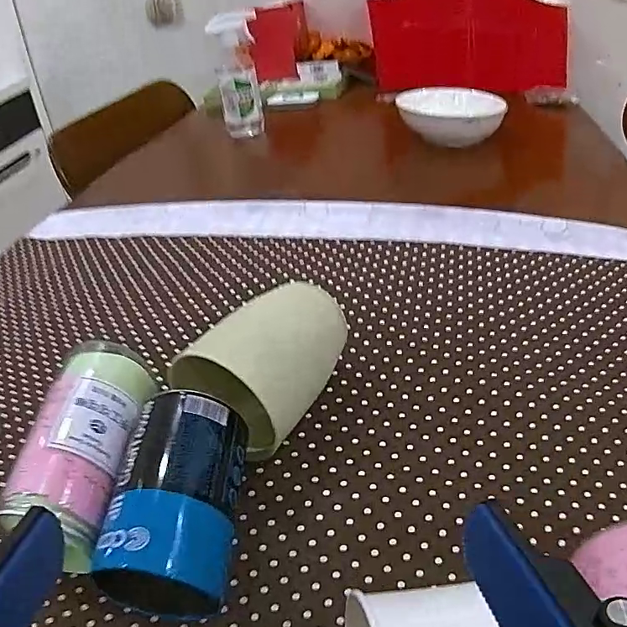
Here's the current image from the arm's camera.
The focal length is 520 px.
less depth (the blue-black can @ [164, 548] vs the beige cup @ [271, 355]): The blue-black can.
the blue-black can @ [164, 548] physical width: 5.7cm.
